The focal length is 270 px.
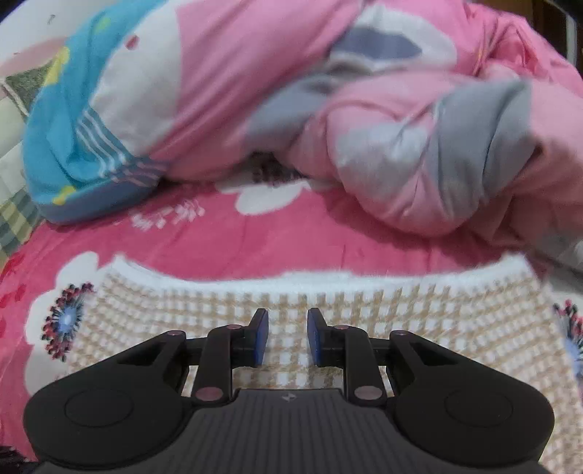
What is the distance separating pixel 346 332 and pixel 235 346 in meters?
0.04

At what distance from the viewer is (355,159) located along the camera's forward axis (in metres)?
0.23

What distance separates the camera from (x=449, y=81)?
0.23 m

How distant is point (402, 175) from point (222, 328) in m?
0.19

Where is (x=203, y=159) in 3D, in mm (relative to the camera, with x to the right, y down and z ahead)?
(-123, -128, 355)

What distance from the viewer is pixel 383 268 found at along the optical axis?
234 millimetres

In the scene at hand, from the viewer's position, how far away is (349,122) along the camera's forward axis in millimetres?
227

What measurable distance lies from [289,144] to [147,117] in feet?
0.62

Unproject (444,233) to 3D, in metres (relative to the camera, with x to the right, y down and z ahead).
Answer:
(0.150, -0.017, 0.234)

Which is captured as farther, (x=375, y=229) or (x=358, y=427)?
(x=375, y=229)

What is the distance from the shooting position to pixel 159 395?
0.05 m

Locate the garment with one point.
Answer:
(437, 328)

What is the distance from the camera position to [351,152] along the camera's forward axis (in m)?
0.23

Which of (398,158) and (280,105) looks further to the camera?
(280,105)

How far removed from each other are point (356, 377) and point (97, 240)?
43.1cm

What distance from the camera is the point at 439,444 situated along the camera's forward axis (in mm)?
37

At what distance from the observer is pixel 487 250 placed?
22.5 cm

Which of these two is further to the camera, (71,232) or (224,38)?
(71,232)
